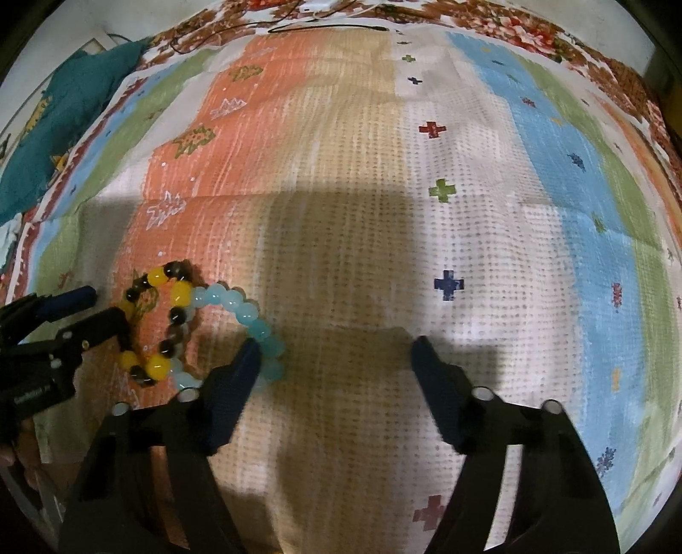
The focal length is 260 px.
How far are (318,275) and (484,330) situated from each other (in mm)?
88

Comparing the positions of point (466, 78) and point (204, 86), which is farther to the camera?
point (204, 86)

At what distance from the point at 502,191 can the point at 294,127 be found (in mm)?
155

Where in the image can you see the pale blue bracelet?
(252,323)

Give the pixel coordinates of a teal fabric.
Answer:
(56, 124)

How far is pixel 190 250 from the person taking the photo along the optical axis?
5.57 inches

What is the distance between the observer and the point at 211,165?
0.557ft

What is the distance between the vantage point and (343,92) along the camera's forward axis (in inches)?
7.47

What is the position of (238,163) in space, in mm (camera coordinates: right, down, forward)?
(-74, -84, 168)

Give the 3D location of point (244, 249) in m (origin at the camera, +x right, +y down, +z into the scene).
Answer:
(-0.054, -0.017, 0.139)

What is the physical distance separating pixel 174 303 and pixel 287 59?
30.3 cm

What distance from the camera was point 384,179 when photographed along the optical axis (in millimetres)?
149

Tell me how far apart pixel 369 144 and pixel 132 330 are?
20.1cm

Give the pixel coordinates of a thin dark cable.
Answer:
[341,25]

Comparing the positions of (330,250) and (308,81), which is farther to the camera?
(308,81)

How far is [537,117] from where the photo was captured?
0.162 m

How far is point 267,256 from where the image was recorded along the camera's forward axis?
0.448 ft

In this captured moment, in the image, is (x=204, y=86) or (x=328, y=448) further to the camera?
(x=204, y=86)

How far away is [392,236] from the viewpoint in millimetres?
135

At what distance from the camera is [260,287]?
0.131 metres
